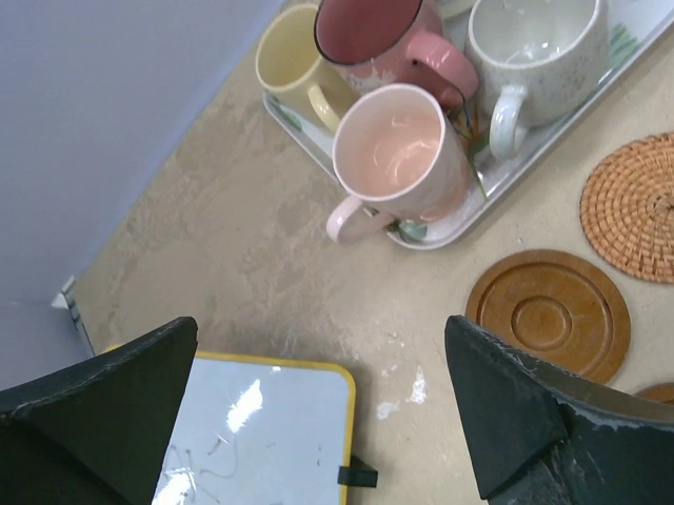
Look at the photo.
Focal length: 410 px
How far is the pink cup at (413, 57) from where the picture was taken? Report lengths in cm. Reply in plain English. About 27.2 centimeters.
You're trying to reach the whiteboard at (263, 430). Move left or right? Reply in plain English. Should be left.
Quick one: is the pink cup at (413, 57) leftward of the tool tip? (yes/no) no
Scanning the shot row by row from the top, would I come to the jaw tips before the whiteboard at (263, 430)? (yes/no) Yes.
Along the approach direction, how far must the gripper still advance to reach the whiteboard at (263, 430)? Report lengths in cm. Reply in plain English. Around 3.6 centimeters to go.
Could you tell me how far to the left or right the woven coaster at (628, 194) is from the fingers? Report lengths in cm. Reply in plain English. Should be 21.5 centimeters to the right.
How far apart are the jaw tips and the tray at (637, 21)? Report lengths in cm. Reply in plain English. It's 35.0 centimeters.
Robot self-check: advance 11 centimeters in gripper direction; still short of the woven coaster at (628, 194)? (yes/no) yes
